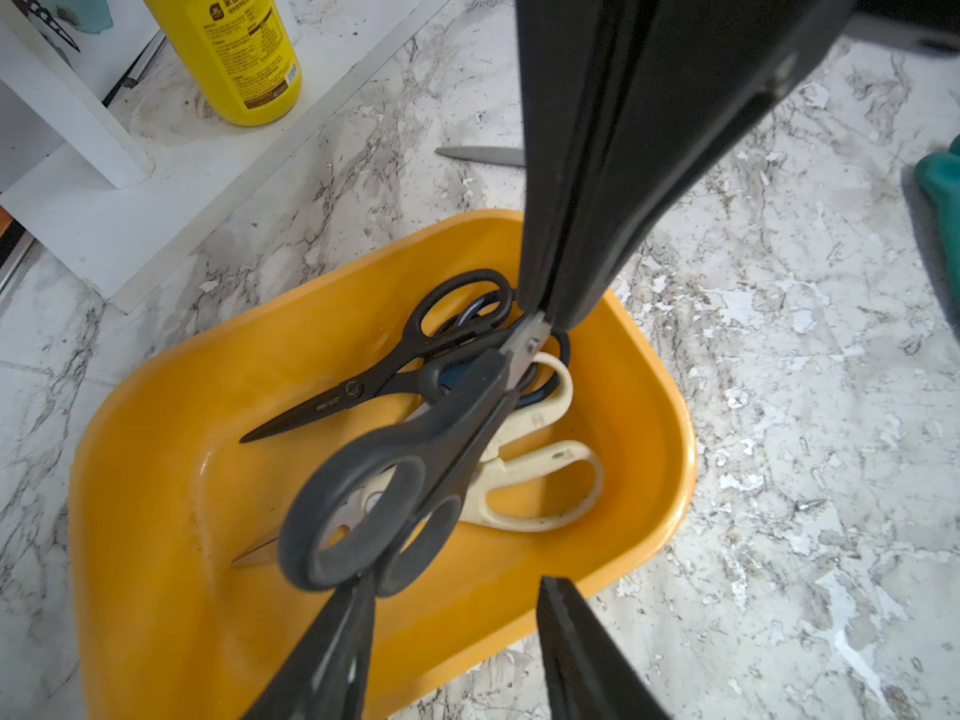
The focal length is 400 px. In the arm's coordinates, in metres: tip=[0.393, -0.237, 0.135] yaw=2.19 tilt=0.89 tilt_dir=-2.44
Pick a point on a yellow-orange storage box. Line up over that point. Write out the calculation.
Yellow-orange storage box: at (141, 498)
Spot straight below the gripper: (479, 575)
Error right in the image: about -0.155 m
Error up in the image: about 0.033 m
Image right, in the arm's axes = (cos(yaw), sin(yaw)) = (cos(2.19), sin(2.19)) = (-0.580, 0.814)
Image up, in the arm's axes = (-sin(yaw), cos(yaw)) = (-0.814, -0.580)
Move = error right * image right + error up * image up = -0.155 * (-0.580, 0.814) + 0.033 * (-0.814, -0.580) = (0.063, -0.145) m
New position = tip + move = (0.393, -0.237) + (0.063, -0.145) = (0.456, -0.382) m
Length of the move = sqrt(0.063^2 + (-0.145)^2) = 0.158 m
Already lined up (within 0.02 m)? 0.158 >= 0.02, so no
